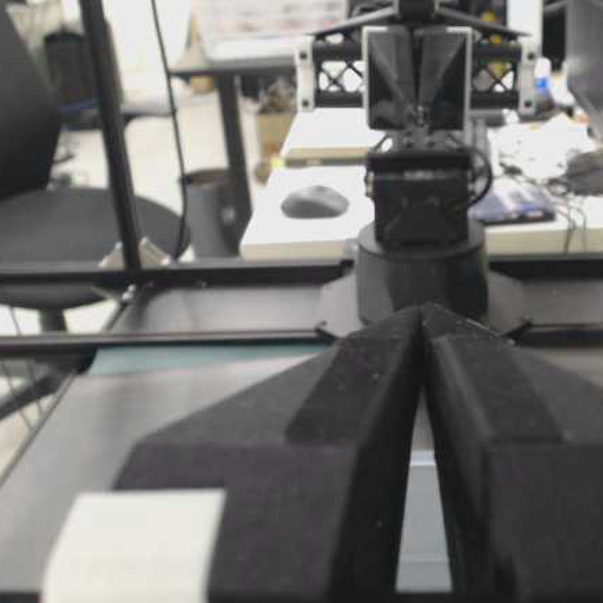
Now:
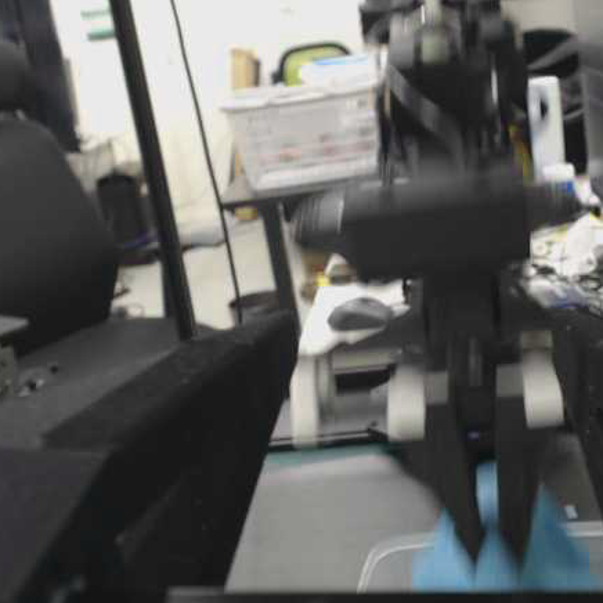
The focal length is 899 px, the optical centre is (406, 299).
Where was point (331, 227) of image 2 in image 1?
moved
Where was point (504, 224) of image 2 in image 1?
moved
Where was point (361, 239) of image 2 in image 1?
moved
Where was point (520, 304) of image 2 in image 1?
moved
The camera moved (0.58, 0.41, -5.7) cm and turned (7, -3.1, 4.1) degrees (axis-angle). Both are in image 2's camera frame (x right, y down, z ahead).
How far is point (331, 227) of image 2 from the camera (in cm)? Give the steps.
In image 1: it moved, so can't triangulate
Depth by eye ~ 34.0 cm
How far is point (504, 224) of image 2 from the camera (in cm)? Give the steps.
In image 1: it moved, so can't triangulate
Depth by eye ~ 33.9 cm
